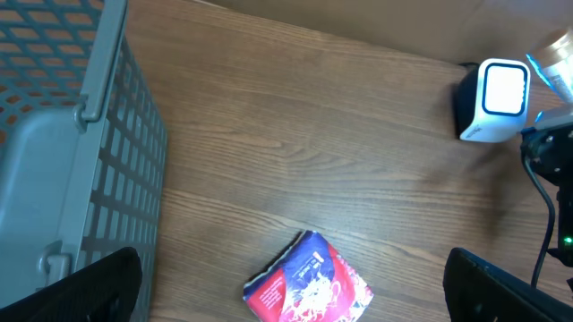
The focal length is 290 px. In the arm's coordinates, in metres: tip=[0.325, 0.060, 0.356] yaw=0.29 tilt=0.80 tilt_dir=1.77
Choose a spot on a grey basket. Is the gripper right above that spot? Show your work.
Grey basket: pixel (84, 134)
Spot straight below the gripper: (265, 263)
Error right in the picture ≈ -0.138 m
Error up in the picture ≈ 0.087 m
Picture right, in the arm's axes = (cos(yaw), sin(yaw)) = (cos(0.29), sin(0.29)) = (0.958, 0.286)
Picture up, in the arm's axes = (-sin(yaw), cos(yaw)) = (-0.286, 0.958)
Move = error right × picture right + error up × picture up = -0.138 × (0.958, 0.286) + 0.087 × (-0.286, 0.958) = (-0.157, 0.044) m
Target = tip + move = (0.325, 0.060) + (-0.157, 0.044) = (0.168, 0.104) m
Length of the move = √((-0.157)² + 0.044²) = 0.163 m
Lined up (within 0.02 m)? 0.163 ≥ 0.02, so no
